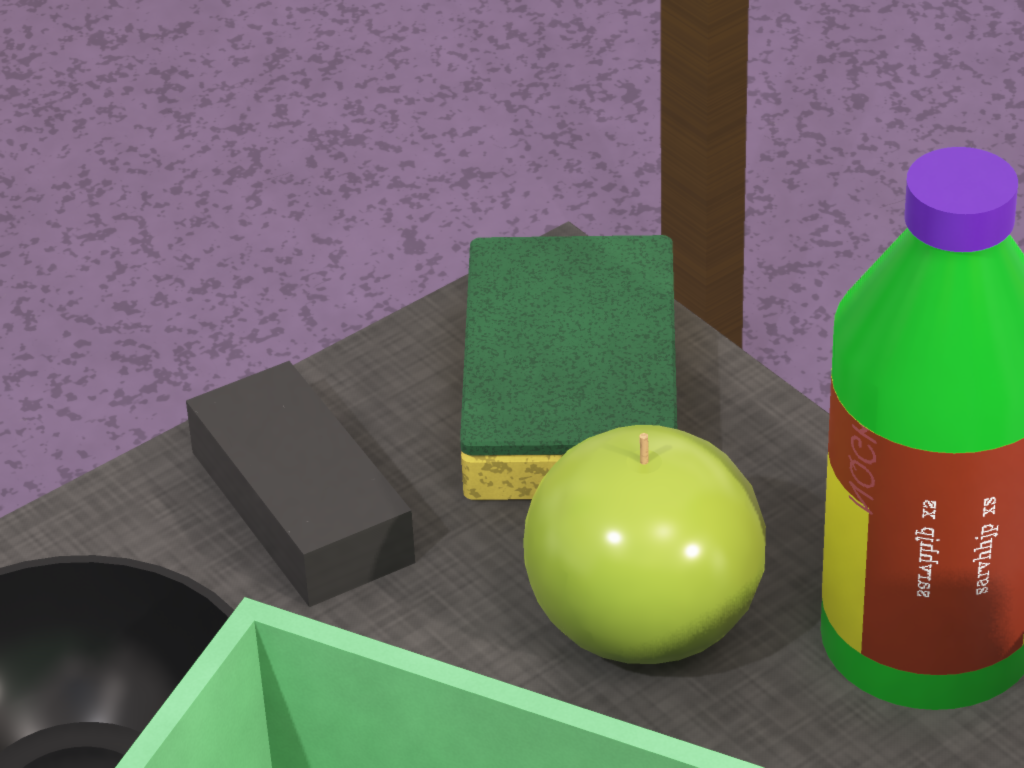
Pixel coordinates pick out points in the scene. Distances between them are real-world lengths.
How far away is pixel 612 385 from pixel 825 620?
114 mm

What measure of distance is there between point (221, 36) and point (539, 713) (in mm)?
1873

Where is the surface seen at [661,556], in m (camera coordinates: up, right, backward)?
(-0.050, 0.043, -0.934)

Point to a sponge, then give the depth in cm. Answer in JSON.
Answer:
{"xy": [561, 351], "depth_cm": 105.1}

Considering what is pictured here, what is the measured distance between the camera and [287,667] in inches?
32.89

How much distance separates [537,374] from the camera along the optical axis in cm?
104.2

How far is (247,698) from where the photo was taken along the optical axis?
839 mm

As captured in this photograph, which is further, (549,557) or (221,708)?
(549,557)

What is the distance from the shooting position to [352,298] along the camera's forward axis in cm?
236.3

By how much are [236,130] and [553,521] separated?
5.283 ft

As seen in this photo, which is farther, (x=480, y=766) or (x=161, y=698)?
(x=161, y=698)

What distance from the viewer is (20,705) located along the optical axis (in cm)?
95.9

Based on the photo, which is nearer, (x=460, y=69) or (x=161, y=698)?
(x=161, y=698)

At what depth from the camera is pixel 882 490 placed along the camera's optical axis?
0.912m

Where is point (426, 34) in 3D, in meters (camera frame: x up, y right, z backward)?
(0.284, -0.069, -2.615)

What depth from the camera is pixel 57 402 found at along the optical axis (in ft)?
7.498

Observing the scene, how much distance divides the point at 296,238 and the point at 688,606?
1.504 m

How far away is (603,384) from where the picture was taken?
103.8 cm
